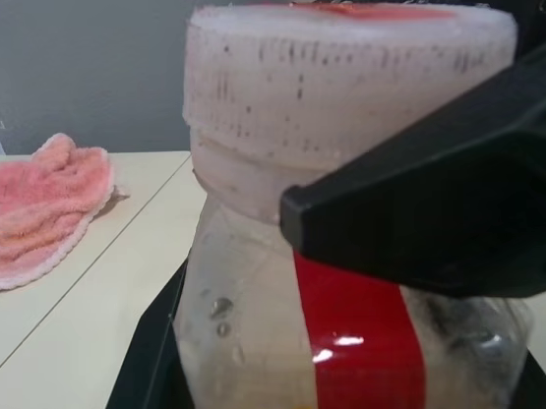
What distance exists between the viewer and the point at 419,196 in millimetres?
47

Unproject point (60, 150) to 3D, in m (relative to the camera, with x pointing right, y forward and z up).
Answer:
(-0.284, 0.520, 0.072)

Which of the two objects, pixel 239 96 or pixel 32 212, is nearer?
pixel 239 96

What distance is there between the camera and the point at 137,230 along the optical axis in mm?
377

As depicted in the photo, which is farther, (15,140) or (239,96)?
(15,140)

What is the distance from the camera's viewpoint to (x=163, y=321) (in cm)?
6.5

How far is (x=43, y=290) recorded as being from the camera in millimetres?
304

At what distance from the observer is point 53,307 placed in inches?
11.26

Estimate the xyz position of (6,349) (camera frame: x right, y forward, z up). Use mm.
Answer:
(-172, 251, -94)

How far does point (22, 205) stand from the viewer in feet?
1.25

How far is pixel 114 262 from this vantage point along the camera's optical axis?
33.1 cm

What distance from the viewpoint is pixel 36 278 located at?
0.32 meters

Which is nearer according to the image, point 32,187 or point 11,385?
point 11,385

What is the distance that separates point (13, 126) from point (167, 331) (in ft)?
2.57

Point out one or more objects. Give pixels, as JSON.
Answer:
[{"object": "bottle", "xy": [353, 358]}]

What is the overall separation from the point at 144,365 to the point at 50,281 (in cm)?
30.3

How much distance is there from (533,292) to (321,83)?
4.1 cm

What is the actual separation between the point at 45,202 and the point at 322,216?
1.337ft
